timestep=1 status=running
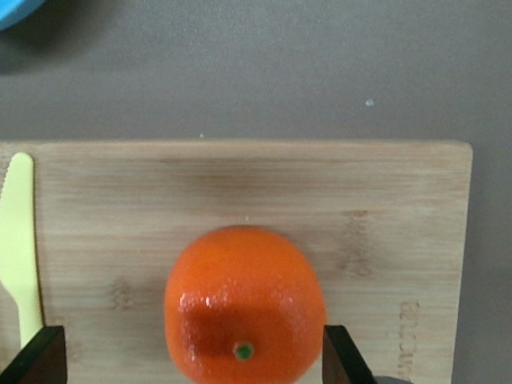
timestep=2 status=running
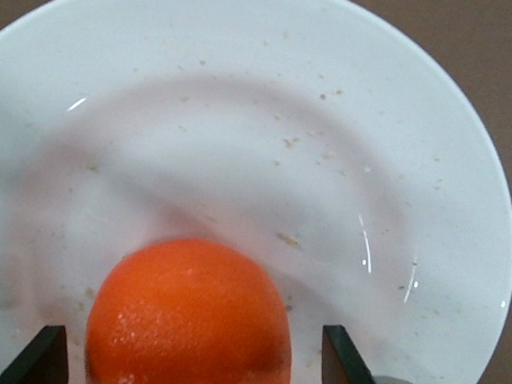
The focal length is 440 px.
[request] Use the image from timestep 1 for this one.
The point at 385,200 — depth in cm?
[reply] 22.7cm
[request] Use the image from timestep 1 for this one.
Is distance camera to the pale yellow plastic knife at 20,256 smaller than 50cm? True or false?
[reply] True
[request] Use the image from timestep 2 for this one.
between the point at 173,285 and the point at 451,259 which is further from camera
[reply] The point at 451,259
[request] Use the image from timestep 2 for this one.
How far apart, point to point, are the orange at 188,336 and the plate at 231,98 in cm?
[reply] 8.2cm
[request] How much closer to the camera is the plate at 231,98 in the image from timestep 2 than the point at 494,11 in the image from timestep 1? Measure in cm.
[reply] 6.5cm
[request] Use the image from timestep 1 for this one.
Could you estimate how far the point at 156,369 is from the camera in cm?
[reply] 24.2cm
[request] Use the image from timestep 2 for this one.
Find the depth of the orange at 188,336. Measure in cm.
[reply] 13.5cm
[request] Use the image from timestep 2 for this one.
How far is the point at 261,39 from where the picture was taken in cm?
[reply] 13.7cm
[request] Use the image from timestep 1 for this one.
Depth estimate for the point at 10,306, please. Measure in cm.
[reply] 23.0cm
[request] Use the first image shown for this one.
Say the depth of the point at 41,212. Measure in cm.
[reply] 22.0cm
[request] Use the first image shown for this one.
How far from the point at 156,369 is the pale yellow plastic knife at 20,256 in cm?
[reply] 9.7cm
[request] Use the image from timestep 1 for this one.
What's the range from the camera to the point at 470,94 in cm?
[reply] 23.0cm
